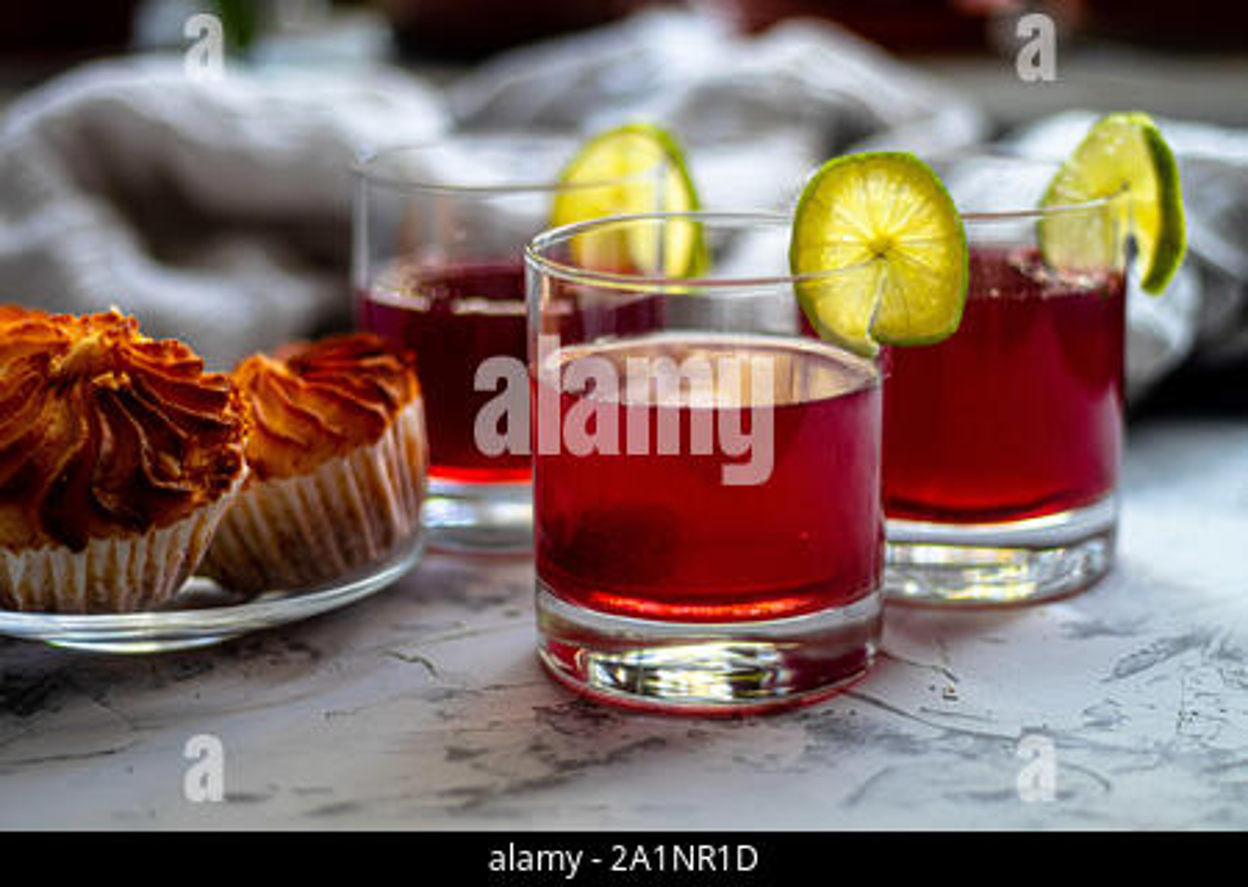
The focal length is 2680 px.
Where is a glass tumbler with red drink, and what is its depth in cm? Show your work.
Pixel: (700, 469)
Opposite edges: (644, 214), (744, 708)
Size in the image = √((744 - 644)² + (708 - 214)²) = 504 px
True size ≈ 11.5 cm
Distance = focal length · true size / size in the image = 2680 · 11.5 / 504 = 61.2 cm
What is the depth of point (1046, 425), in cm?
66.5
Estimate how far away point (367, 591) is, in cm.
65.4
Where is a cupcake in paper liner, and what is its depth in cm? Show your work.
Pixel: (325, 467)
Opposite edges: (273, 589), (375, 336)
Size in the image = √((375 - 273)² + (589 - 336)²) = 273 px
True size ≈ 6.7 cm
Distance = focal length · true size / size in the image = 2680 · 6.7 / 273 = 65.8 cm
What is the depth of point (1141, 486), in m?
0.78
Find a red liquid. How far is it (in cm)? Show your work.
Pixel: (705, 516)
Opposite edges: (536, 536), (877, 464)
Size in the image = √((877 - 536)² + (536 - 464)²) = 349 px
True size ≈ 7.9 cm
Distance = focal length · true size / size in the image = 2680 · 7.9 / 349 = 60.7 cm
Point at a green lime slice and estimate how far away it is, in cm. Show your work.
Pixel: (880, 253)
Opposite edges: (858, 156), (899, 342)
Size in the image = √((899 - 858)² + (342 - 156)²) = 190 px
True size ≈ 4.3 cm
Distance = focal length · true size / size in the image = 2680 · 4.3 / 190 = 60.7 cm
